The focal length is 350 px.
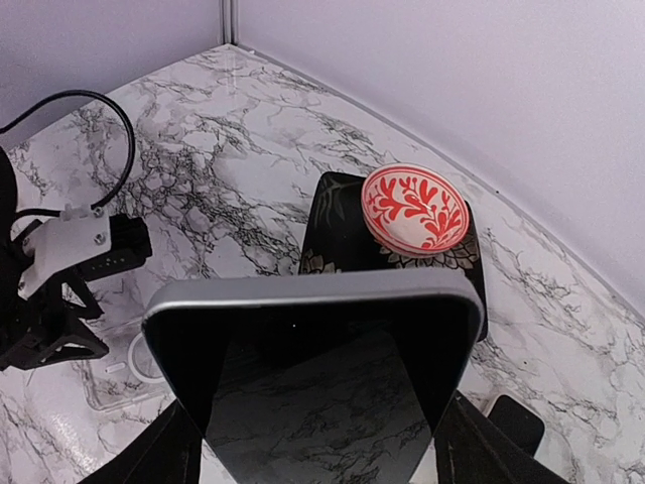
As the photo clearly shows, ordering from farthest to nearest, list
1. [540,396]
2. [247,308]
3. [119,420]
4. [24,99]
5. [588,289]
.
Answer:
[24,99] > [588,289] > [540,396] > [119,420] > [247,308]

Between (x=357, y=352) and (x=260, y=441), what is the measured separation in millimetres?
48

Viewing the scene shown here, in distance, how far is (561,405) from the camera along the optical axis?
28.2 centimetres

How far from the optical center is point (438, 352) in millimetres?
71

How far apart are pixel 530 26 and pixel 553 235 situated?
294 millimetres

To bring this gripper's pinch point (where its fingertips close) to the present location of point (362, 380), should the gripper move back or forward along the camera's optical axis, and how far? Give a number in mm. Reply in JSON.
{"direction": "back", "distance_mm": 18}

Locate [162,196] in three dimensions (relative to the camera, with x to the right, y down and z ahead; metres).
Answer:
(-0.185, -0.053, 0.396)

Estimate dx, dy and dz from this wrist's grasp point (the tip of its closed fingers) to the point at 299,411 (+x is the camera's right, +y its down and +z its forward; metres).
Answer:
(-0.005, -0.007, -0.012)

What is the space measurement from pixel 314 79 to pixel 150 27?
35.5cm

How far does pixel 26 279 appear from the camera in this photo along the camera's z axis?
16.6 centimetres

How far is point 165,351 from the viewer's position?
6.7 cm

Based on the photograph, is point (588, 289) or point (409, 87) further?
point (409, 87)

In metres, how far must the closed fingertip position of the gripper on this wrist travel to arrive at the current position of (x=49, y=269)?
0.182

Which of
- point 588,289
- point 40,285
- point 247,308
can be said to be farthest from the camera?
point 588,289

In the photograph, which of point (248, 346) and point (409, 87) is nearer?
point (248, 346)

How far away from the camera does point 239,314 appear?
6.4 cm

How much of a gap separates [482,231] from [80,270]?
1.425ft

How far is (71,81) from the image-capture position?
1.602 feet

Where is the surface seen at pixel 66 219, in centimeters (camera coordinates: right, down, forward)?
(-16.4, -1.3, 18.9)

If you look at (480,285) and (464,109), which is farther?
(464,109)

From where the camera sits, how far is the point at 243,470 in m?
0.101

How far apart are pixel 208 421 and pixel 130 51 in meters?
0.715

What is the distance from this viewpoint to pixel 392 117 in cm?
55.6

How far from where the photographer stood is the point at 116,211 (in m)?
0.375

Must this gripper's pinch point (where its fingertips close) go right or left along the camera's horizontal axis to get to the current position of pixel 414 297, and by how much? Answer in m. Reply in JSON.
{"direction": "right", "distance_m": 0.018}

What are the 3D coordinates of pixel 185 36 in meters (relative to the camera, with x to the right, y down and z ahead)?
(-0.278, -0.439, 0.631)

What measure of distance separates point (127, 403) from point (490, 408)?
33.2 cm
